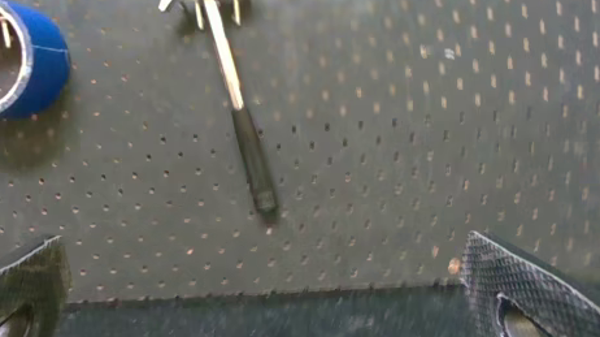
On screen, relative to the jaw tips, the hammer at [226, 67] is higher.
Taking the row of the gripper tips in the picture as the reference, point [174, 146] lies above it.
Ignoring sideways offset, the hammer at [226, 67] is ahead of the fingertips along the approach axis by 0.233 meters.
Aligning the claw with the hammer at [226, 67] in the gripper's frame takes 0.034 meters left and 0.054 meters down.
